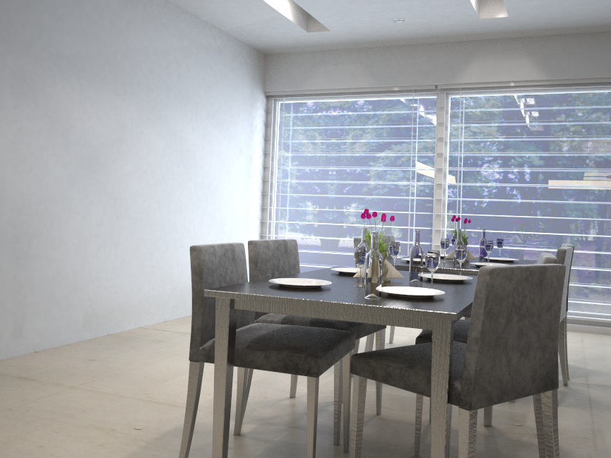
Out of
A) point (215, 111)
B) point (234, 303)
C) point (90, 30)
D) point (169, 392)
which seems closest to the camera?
point (234, 303)

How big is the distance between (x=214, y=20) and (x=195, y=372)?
3875 mm

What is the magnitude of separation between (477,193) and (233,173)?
7.41ft

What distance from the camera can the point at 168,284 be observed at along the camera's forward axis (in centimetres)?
501

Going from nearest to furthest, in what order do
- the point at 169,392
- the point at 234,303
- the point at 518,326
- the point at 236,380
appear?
the point at 518,326
the point at 234,303
the point at 169,392
the point at 236,380

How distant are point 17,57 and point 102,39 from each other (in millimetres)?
728

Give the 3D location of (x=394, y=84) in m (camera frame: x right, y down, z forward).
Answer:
(0.83, -1.36, 5.76)

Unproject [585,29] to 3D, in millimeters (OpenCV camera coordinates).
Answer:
(2320, -1649, 5019)

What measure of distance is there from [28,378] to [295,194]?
11.3 ft

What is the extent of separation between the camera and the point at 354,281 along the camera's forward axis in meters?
2.37

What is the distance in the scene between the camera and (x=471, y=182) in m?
5.65

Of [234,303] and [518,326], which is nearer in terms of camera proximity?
[518,326]

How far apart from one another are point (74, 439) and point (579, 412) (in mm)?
2219

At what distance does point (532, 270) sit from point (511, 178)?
3986mm

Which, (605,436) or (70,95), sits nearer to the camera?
(605,436)

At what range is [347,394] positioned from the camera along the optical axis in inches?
92.9

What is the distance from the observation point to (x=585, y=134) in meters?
5.26

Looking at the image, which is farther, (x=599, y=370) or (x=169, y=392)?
(x=599, y=370)

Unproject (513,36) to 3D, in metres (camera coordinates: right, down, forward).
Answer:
(1.81, -1.68, 5.29)

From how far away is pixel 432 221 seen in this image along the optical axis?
579 cm

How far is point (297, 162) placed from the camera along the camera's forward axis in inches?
250

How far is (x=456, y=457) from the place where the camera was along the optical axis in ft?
7.73

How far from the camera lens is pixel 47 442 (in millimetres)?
2397
